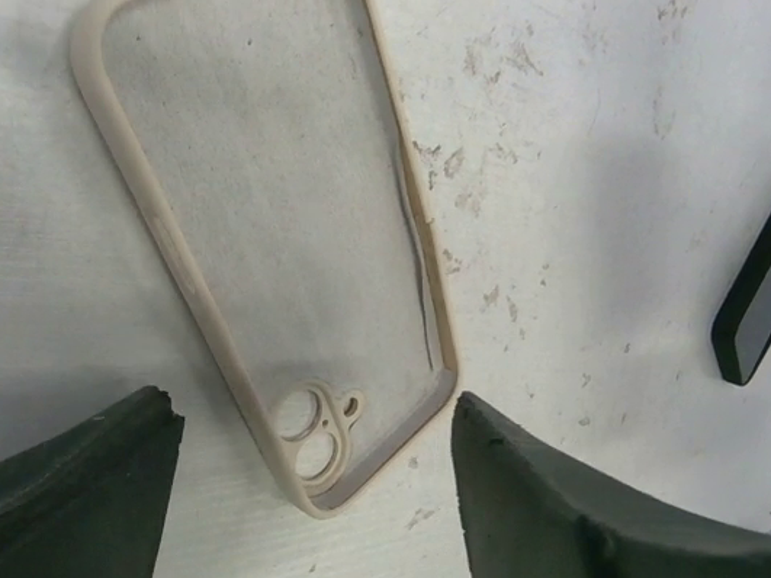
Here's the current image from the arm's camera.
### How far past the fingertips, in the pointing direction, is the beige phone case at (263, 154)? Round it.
Close to 5 cm.

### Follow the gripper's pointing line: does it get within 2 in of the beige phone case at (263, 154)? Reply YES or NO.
YES.

